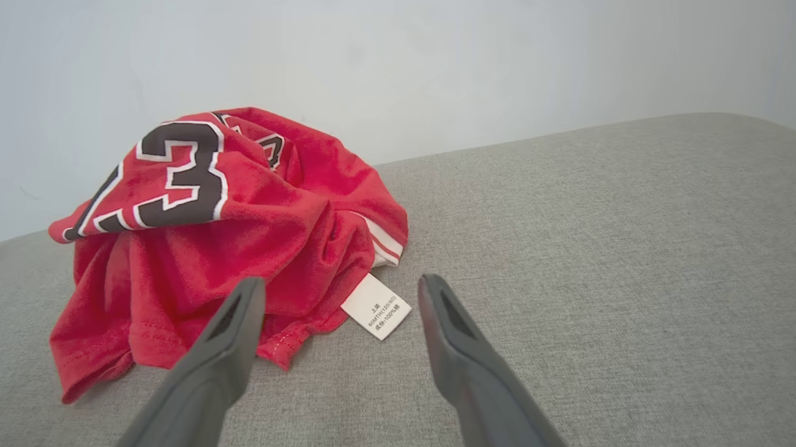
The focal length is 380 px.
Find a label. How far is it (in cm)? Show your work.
Pixel: (377, 306)
Edges: (354, 289), (398, 326)
Size in pixels = √((398 - 354)² + (326 - 289)²) = 57 px
True size ≈ 3.3 cm
Depth = focal length × true size / size in pixels = 380 × 3.3 / 57 = 22.0 cm
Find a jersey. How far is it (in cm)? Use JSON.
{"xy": [220, 225], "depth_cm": 19.0}
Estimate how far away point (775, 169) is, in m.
0.279
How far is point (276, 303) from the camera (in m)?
0.205
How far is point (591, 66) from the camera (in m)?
0.508
